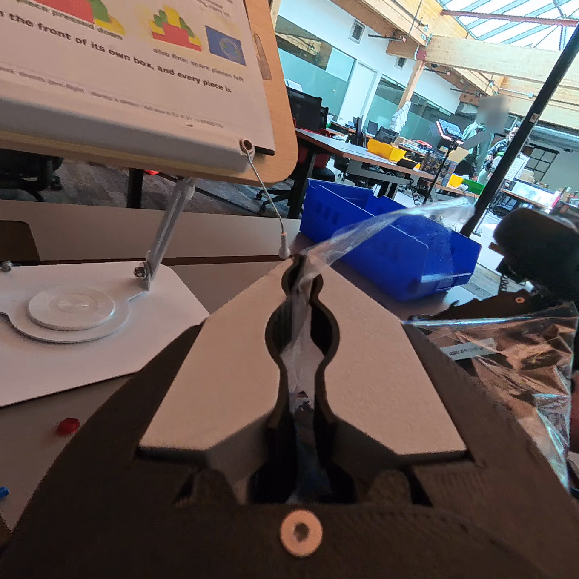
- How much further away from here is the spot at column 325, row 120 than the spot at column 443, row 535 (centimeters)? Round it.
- Looks like 404 centimetres.
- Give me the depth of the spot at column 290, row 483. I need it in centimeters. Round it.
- The depth is 20 centimetres.
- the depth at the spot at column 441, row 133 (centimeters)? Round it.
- That's 293 centimetres.
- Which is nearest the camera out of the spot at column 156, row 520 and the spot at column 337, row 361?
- the spot at column 156, row 520
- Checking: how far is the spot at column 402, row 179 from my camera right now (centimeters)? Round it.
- About 280 centimetres.
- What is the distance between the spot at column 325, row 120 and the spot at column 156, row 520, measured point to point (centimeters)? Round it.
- ~455 centimetres
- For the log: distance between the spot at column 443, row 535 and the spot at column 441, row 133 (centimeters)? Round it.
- They're about 345 centimetres apart.
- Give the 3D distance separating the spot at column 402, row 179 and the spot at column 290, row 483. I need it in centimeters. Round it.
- The distance is about 295 centimetres.
